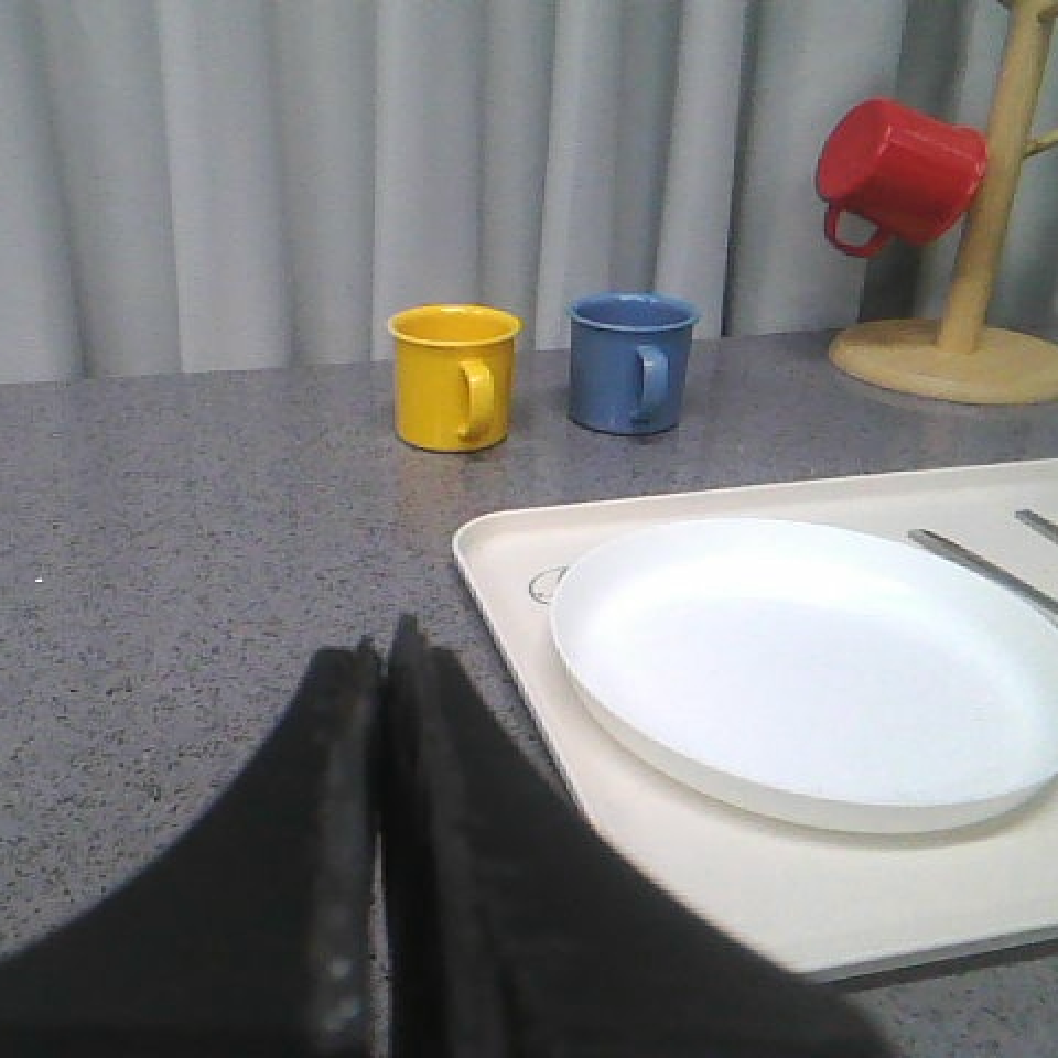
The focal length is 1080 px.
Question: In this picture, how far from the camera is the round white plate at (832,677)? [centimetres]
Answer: 41.5

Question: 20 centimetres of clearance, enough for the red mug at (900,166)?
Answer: yep

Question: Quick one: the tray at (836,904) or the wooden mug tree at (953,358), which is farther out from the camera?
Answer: wooden mug tree

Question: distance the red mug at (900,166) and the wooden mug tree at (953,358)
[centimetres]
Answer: 15.2

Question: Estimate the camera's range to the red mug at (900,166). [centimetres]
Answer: 65.6

